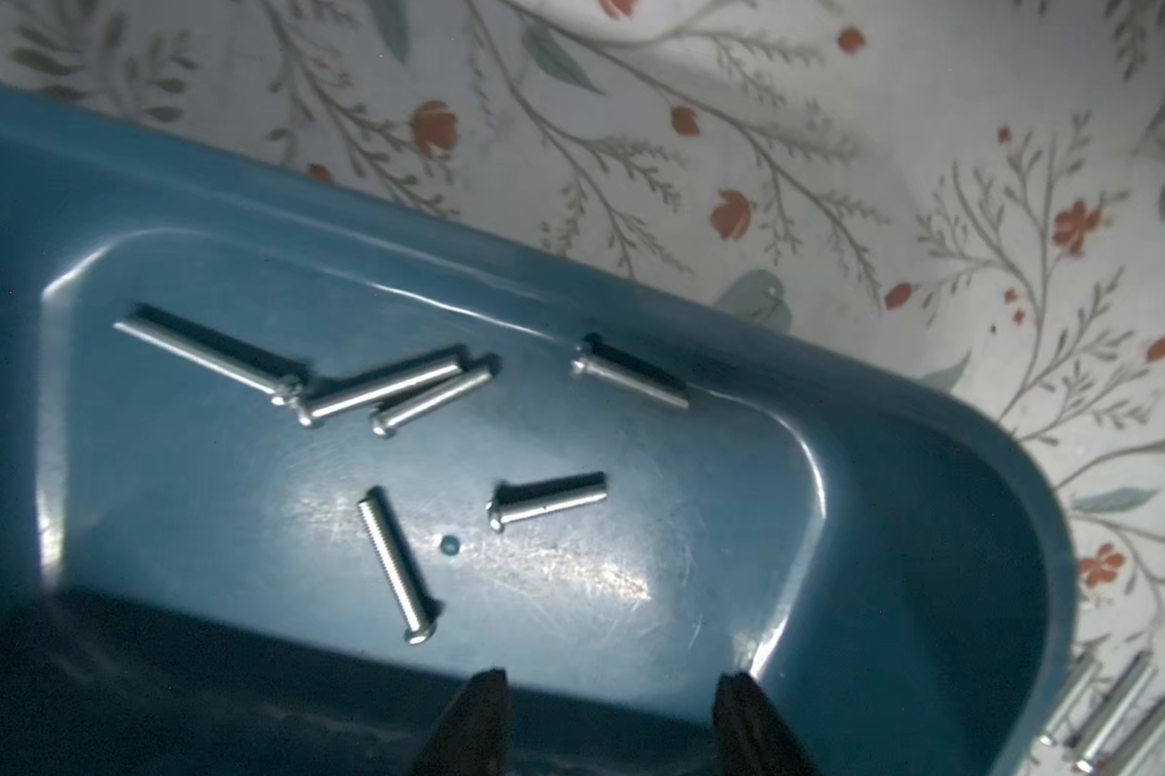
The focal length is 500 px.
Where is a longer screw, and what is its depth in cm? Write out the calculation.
Location: (369, 393)
Opposite edges: (298, 414), (460, 370)
Apparent size = sqrt((460 - 298)^2 + (414 - 370)^2) = 168 px
Real size: about 4.6 cm
Depth = focal length * real size / apparent size = 500 * 4.6 / 168 = 13.7 cm
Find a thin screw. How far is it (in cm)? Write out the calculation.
Location: (383, 536)
Opposite edges: (369, 491), (424, 640)
Apparent size = sqrt((424 - 369)^2 + (640 - 491)^2) = 159 px
Real size: about 4.7 cm
Depth = focal length * real size / apparent size = 500 * 4.7 / 159 = 14.8 cm
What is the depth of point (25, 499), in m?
0.14
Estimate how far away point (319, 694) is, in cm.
15.7
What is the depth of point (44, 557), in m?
0.14
